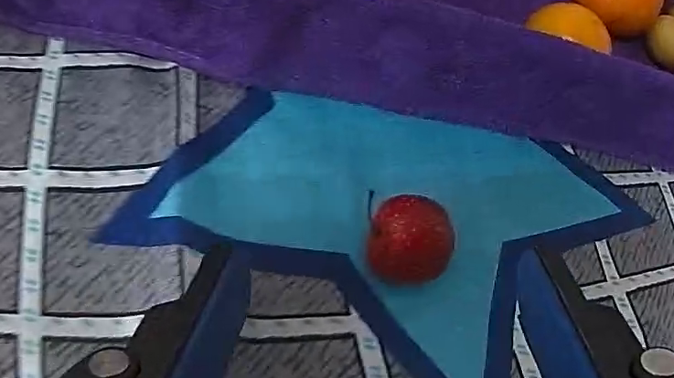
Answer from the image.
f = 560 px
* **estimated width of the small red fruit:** 22 millimetres
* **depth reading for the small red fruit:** 133 millimetres
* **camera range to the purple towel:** 161 millimetres
